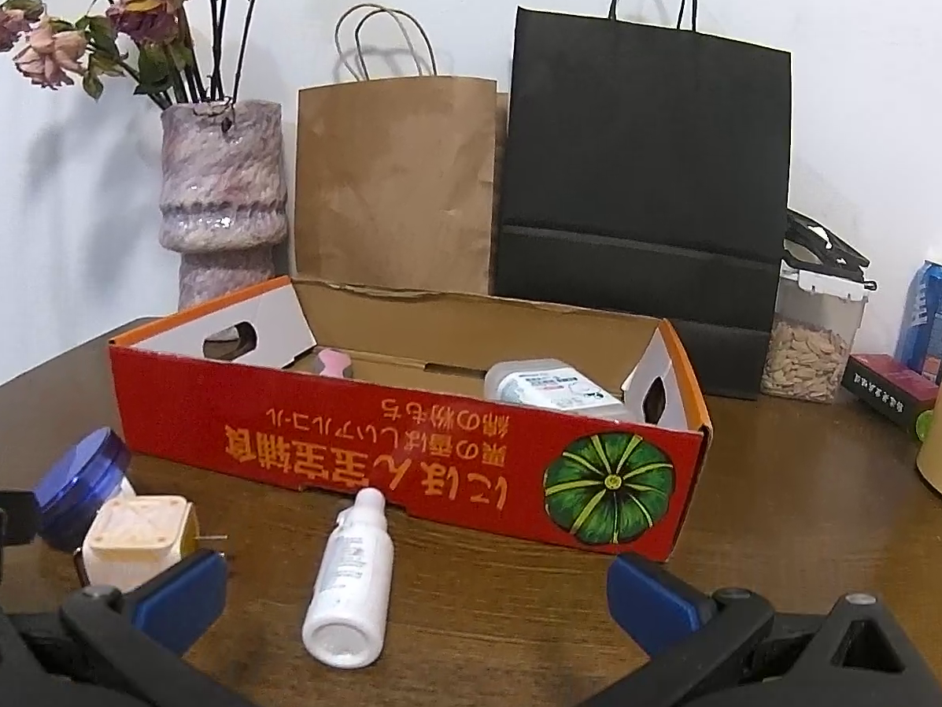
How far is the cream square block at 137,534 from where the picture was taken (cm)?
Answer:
20.6
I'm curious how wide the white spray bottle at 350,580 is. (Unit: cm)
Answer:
2.7
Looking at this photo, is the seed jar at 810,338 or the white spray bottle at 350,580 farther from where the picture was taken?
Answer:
seed jar
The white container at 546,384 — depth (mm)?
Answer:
342
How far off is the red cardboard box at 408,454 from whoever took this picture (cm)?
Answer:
26.9
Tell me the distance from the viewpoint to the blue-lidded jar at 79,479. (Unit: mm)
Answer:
223
